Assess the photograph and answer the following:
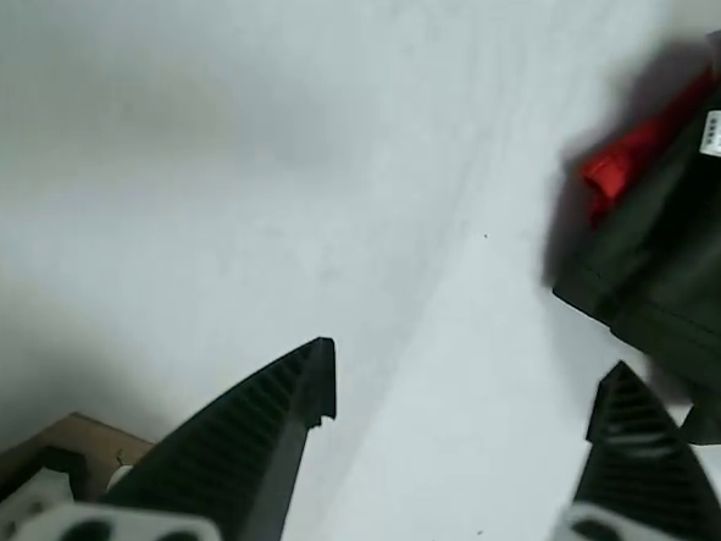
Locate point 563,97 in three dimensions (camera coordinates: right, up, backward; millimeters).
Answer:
(77, 66, -215)

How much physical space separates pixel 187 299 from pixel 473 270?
110mm

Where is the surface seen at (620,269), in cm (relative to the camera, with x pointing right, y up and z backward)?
(9.5, 0.0, -20.7)

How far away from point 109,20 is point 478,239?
0.496 ft

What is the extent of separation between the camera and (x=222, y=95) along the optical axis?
0.19 m

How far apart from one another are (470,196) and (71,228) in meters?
0.14

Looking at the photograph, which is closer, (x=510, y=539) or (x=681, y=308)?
(x=681, y=308)

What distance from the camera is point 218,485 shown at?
0.09 meters

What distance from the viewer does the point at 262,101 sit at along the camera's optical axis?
194 millimetres

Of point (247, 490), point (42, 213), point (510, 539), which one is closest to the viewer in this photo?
point (247, 490)

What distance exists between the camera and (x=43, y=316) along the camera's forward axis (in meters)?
0.19

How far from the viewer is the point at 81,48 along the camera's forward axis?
0.18 metres

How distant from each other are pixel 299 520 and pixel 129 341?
0.10 meters

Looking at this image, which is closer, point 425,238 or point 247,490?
point 247,490

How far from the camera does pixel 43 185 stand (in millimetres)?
184

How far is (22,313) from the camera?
0.621 feet

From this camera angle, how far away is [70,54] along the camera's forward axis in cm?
18.0

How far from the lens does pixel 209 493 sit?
0.08m

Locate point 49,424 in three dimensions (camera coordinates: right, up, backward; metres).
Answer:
(-0.112, -0.055, -0.197)

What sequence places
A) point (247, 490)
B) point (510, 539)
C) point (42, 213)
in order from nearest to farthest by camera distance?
1. point (247, 490)
2. point (42, 213)
3. point (510, 539)

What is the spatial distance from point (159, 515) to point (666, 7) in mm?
244

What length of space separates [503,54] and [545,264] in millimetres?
82

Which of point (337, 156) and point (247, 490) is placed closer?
point (247, 490)
